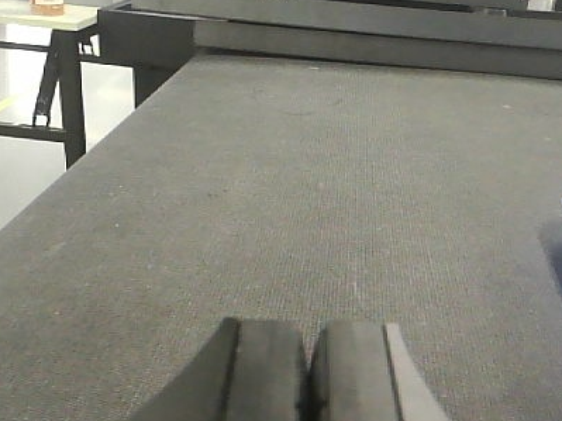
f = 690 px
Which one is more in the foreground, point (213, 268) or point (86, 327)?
Point (86, 327)

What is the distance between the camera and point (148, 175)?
Approximately 57.1 centimeters

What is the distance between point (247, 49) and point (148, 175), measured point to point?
Approximately 48.9 centimeters

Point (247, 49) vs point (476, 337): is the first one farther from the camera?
Yes

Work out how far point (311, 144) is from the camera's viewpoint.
Approximately 66.9 centimeters

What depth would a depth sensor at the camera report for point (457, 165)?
Approximately 63.8 centimeters

